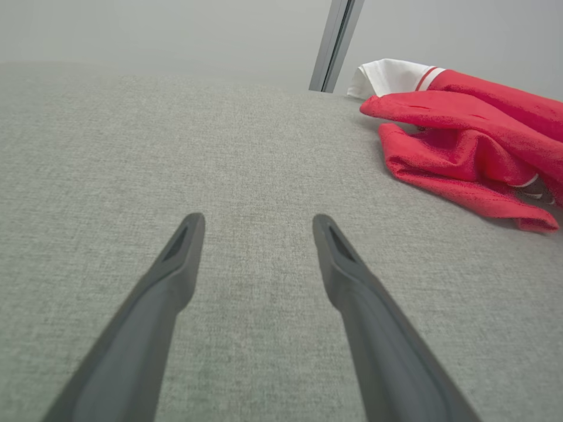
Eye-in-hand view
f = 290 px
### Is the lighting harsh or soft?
The lighting is soft and even, with no harsh shadows.

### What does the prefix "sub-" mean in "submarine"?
It means "under" or "below".

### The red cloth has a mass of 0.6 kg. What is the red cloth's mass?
0.6 kg

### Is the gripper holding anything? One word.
No

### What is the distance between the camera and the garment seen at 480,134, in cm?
21.5 cm

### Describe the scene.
Two dark gripper fingers reach in over a flat grey surface with a fabric-like texture. A crumpled red and white cloth lies at the upper right. Behind the surface is a plain pale grey background with a vertical metallic-looking strip.

